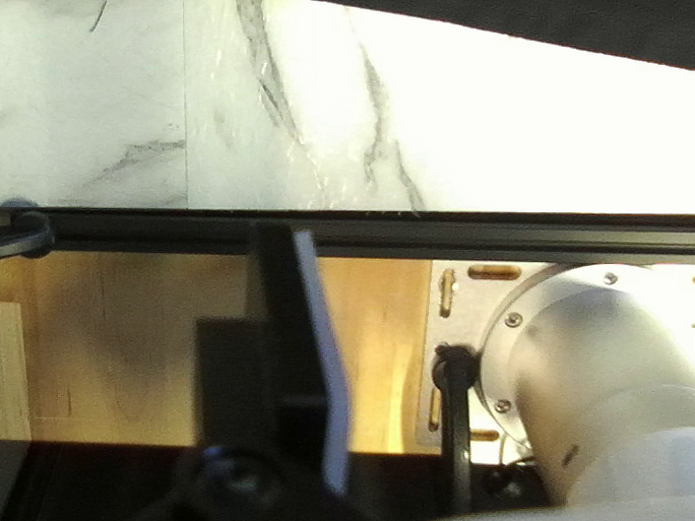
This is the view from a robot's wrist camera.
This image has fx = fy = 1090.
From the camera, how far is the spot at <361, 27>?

58.0 centimeters

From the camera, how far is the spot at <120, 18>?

57.0 centimeters

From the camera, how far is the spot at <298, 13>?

57.5 centimeters

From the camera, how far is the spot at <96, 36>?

57.3 centimeters

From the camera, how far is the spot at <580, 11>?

57.9 centimeters

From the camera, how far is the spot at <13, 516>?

93.7 centimeters

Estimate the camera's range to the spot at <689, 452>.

47.0 centimeters

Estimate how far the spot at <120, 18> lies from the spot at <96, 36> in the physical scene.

1.6 centimeters

